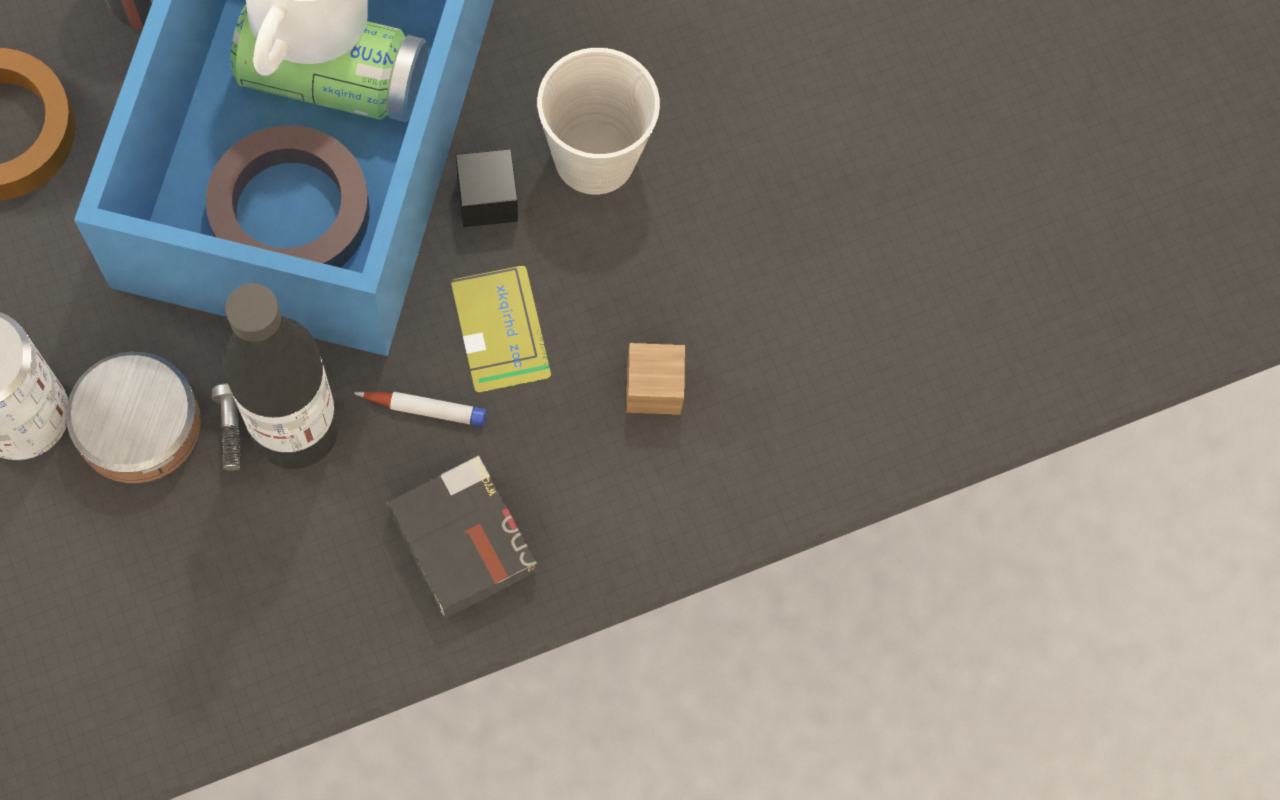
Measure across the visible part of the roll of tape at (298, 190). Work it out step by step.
Actual size ≈ 11.2 cm
Opposite edges: (213, 170), (369, 208)
Apparent size = √((369 − 213)² + (208 − 170)²) = 161 px
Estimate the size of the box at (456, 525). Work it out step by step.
Actual size ≈ 8.8 cm
Opposite edges: (432, 479), (492, 594)
Apparent size = √((492 − 432)² + (594 − 479)²) = 130 px
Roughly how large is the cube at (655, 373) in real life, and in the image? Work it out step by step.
Actual size ≈ 4.8 cm
Opposite edges: (654, 413), (656, 344)
Apparent size = √((656 − 654)² + (413 − 344)²) = 69 px
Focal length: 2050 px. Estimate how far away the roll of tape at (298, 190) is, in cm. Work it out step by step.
Depth = focal length × actual size ÷ apparent size = 2050 × 11.2 ÷ 161 = 142.6 cm
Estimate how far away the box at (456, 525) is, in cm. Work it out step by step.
Depth = focal length × actual size ÷ apparent size = 2050 × 8.8 ÷ 130 = 138.8 cm
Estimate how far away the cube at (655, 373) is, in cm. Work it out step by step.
Depth = focal length × actual size ÷ apparent size = 2050 × 4.8 ÷ 69 = 142.6 cm
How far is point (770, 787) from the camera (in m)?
2.18
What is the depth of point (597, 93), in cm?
145.2
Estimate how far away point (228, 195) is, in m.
1.43
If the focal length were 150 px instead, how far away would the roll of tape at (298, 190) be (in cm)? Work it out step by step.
Depth = focal length × actual size ÷ apparent size = 150 × 11.2 ÷ 161 = 10.4 cm
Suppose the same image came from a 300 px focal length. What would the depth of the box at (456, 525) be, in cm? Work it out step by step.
Depth = focal length × actual size ÷ apparent size = 300 × 8.8 ÷ 130 = 20.3 cm
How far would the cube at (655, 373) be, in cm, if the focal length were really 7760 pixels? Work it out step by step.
Depth = focal length × actual size ÷ apparent size = 7760 × 4.8 ÷ 69 = 539.8 cm
